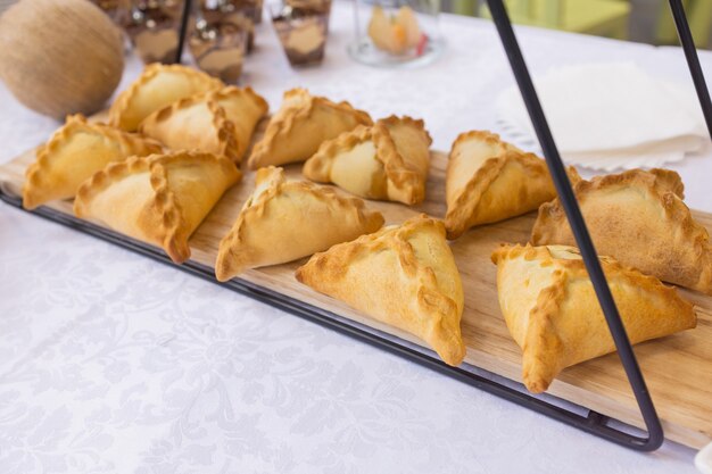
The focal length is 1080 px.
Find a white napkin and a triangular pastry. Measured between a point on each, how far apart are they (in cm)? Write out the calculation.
White napkin: at (611, 117), depth ≈ 87.0 cm
Triangular pastry: at (574, 307), depth ≈ 60.0 cm
Difference in the image plane ≈ 15.9 cm
Depth difference = 87.0 - 60.0 = 27.0 cm
Straight-line distance = sqrt(difference in the image plane^2 + depth difference^2) = sqrt(15.9^2 + 27.0^2) = 31.3 cm
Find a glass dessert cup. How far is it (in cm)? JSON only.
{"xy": [221, 44], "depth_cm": 99.3}
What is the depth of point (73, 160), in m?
0.797
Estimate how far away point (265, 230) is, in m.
0.693
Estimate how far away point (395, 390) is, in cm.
64.8
